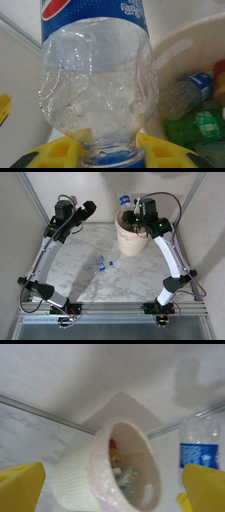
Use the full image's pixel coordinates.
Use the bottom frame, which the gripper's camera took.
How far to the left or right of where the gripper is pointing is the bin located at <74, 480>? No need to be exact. Around 4 inches left.
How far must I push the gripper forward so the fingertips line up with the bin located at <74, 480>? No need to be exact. The bin located at <74, 480> is 7 inches ahead.
